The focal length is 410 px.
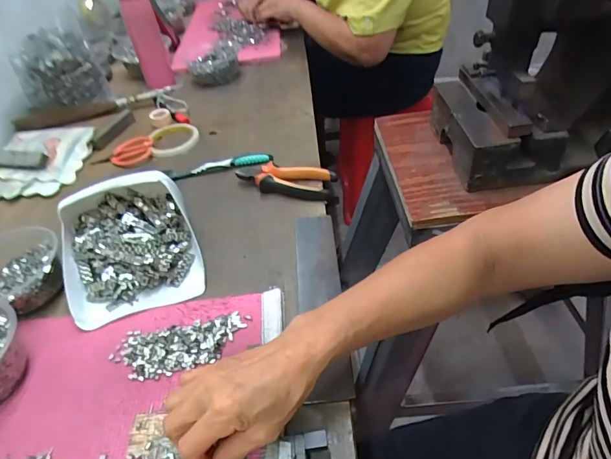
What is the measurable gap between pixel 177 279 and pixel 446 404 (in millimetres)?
681

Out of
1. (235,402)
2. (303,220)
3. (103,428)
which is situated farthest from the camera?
(303,220)

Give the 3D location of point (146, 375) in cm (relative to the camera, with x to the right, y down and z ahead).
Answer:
(-15.6, 14.3, 40.1)

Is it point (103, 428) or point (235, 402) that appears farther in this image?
point (103, 428)

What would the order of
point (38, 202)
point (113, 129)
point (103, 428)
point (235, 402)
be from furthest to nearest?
point (113, 129) → point (38, 202) → point (103, 428) → point (235, 402)

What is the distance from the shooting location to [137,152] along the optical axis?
0.72 m

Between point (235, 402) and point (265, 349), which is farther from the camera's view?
point (265, 349)

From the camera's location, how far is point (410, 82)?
136.3cm

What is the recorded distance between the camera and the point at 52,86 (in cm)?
81.6

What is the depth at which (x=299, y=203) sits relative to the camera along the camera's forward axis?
0.58 meters

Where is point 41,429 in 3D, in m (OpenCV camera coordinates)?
(-0.243, 0.184, 0.376)

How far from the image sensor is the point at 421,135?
2.413 feet

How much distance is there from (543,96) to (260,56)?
67.1 cm

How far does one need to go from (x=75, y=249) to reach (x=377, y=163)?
0.56 metres

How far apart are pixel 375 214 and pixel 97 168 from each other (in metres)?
0.58

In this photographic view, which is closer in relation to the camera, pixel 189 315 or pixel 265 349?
pixel 265 349

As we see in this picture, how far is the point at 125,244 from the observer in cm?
49.5

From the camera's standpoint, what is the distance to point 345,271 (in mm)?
1040

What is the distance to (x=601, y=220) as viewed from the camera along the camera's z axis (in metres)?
0.28

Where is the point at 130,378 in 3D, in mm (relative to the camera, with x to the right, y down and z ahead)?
(-172, 147, 402)

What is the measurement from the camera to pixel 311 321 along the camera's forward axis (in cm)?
34.9

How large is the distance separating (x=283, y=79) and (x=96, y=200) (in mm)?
507

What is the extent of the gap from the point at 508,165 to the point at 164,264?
48.6 centimetres
